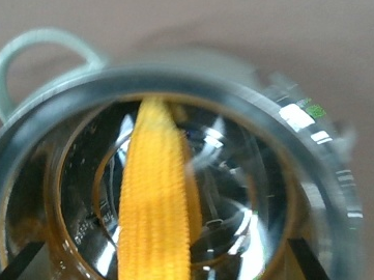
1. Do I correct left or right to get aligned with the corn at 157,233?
Left
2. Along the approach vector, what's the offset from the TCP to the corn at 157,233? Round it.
~6 centimeters
